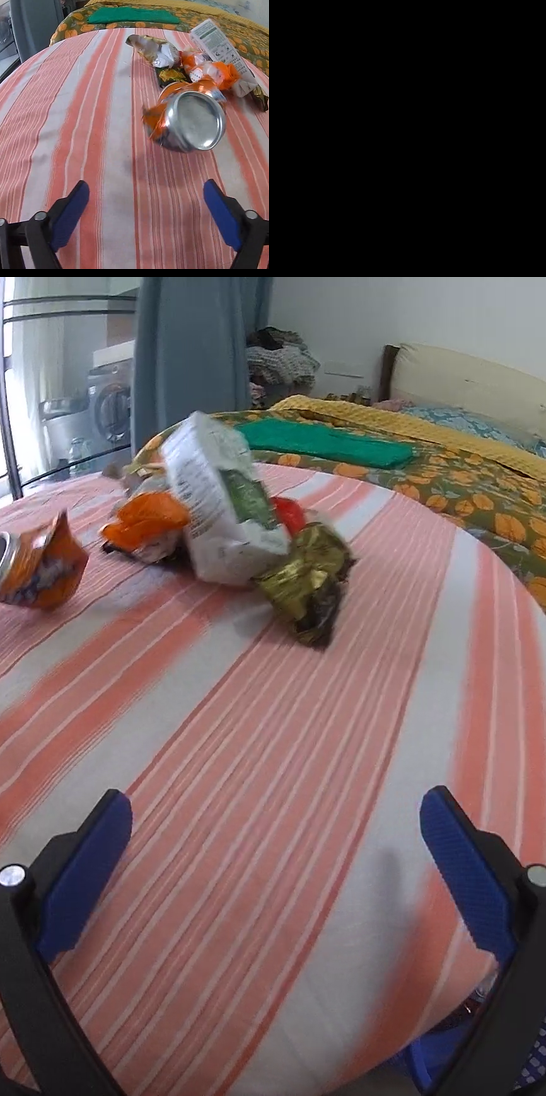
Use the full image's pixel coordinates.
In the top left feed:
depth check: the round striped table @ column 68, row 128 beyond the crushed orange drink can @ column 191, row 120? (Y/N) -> Y.
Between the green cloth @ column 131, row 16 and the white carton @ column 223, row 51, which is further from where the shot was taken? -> The green cloth.
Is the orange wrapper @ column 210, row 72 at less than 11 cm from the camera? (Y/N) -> N.
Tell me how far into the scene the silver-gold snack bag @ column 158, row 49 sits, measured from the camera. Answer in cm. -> 21.0 cm.
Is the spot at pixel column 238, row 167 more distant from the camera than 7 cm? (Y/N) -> Y.
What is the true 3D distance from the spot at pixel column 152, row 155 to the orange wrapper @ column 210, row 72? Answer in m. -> 0.121 m.
